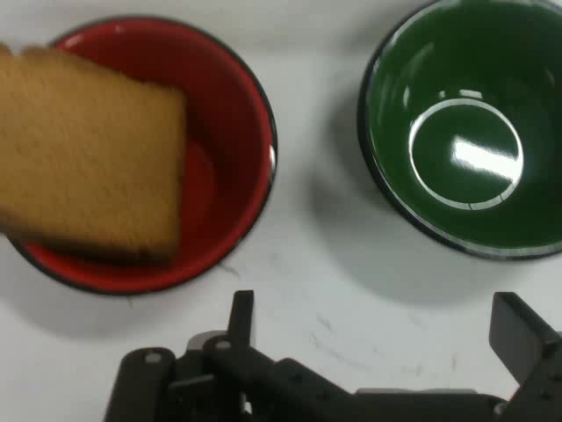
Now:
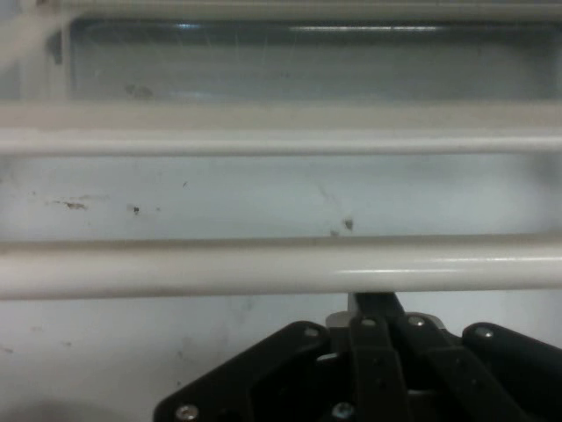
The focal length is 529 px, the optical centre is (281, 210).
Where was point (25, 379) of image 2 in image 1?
[107, 16]
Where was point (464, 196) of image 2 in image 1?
out of view
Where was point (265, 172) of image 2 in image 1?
out of view
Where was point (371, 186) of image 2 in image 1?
out of view
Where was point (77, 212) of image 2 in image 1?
out of view
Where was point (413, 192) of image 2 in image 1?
out of view
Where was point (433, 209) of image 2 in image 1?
out of view
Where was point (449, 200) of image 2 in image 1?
out of view
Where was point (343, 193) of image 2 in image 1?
out of view
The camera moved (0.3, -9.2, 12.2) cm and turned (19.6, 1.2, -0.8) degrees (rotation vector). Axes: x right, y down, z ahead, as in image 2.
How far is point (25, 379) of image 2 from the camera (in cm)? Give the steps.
Same point in image 1: (107, 16)
Lens distortion: small
Corrected for the turn = (107, 16) rotated by (-19.6, -1.2, 0.8) degrees = (107, 202)
Parallax in y = 202 - 379 = -177 px
Pixels from centre = 202 - 210 = -8 px
Depth = (focal length * move down - pixels from centre * move ahead) / parallax = (529 * (-9.2) - (-8) * 12.2) / (-177) = (-4866.8 - (-97.6)) / (-177) = -4769.2 / (-177) = 26.9 cm
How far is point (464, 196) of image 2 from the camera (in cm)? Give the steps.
Same point in image 1: out of view, so can't triangulate
Estimated depth ~ 33.9 cm
